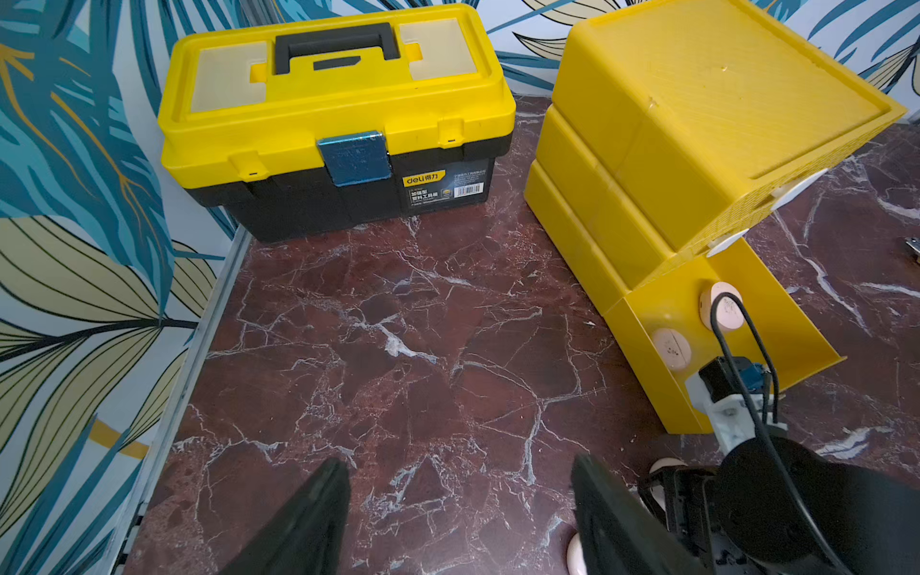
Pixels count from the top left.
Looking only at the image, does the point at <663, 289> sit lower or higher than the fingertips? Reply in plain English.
The point at <663, 289> is higher in the image.

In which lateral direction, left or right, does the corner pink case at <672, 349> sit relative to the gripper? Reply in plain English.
Horizontally, the corner pink case at <672, 349> is offset from the gripper to the right.

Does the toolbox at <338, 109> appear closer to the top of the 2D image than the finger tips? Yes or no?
Yes.

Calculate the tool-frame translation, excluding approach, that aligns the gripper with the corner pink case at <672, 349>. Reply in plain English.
The in-plane displacement from the gripper axis to the corner pink case at <672, 349> amounts to 0.249m to the right and 0.144m down.

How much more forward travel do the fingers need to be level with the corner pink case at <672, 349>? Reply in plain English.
Only counting the approach direction, the corner pink case at <672, 349> is forward of the fingertip plane by 0.241m.

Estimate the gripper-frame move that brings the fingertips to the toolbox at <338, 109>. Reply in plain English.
In the gripper's frame, the offset from the fingertips to the toolbox at <338, 109> is 0.115m to the left, 0.090m up and 0.282m forward.

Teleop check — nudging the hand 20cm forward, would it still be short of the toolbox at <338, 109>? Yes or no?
yes

